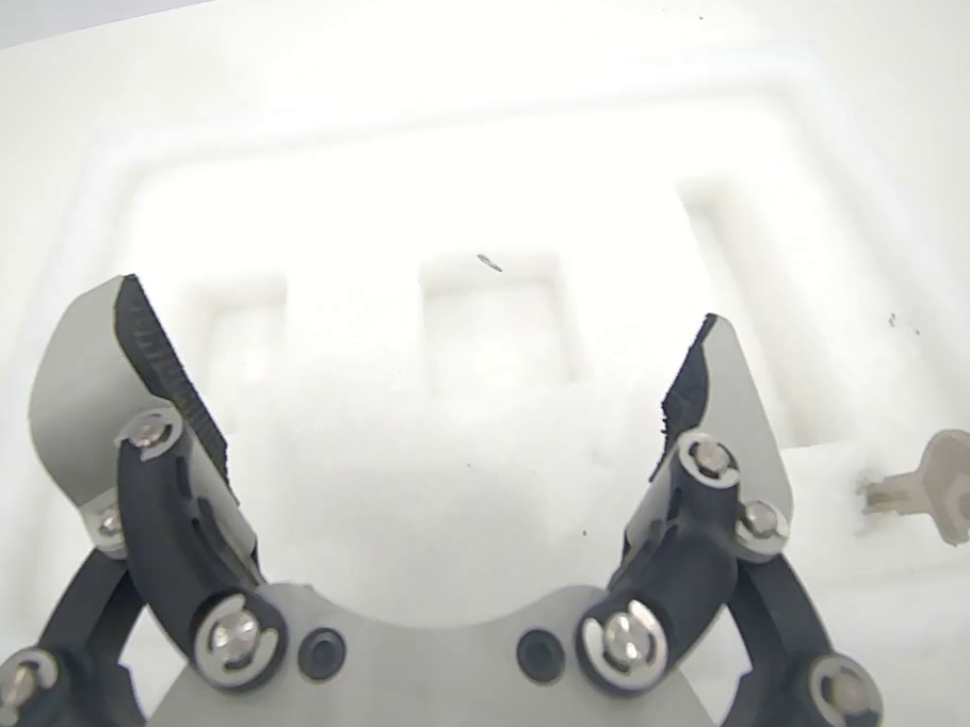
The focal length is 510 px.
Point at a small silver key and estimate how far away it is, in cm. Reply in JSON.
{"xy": [957, 488], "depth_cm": 11.0}
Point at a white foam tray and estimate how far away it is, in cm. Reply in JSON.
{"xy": [212, 214], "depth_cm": 19.6}
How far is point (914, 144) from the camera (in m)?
0.221
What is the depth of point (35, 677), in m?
0.064
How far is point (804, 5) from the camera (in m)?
0.272
